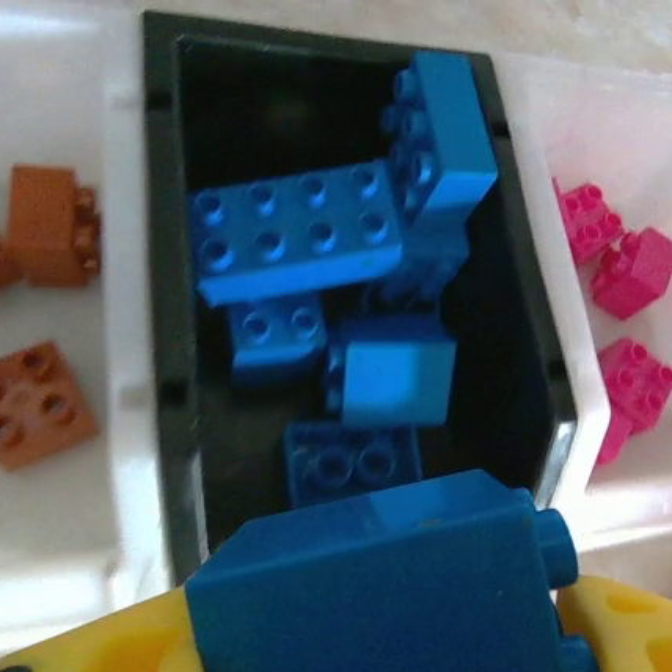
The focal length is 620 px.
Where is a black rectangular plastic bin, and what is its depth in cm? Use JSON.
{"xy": [248, 102], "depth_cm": 21.1}
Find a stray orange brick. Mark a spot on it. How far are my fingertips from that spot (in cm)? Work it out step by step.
Where the fingertips would meet: pixel (415, 607), depth ≈ 9.4 cm
Stray orange brick: pixel (29, 409), depth ≈ 19.6 cm
Forward = object depth - fingertip depth = 19.6 - 9.4 = 10.2 cm
Right of the fingertips ≈ -12.3 cm
Down from the fingertips ≈ -2.6 cm
Total distance = √(forward² + right² + down²) = √(10.2² + (-12.3)² + (-2.6)²) = 16.2 cm
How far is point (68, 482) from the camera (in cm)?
21.1
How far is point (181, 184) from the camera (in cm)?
17.3
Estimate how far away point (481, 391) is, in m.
0.224
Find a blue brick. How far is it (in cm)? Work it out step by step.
Position in the image: (380, 620)
Edges: (190, 612), (553, 612)
Size in pixels = 553 - 190 = 363 px
Real size ≈ 4.1 cm
Depth = focal length · real size / size in pixels = 620 · 4.1 / 363 = 7.0 cm
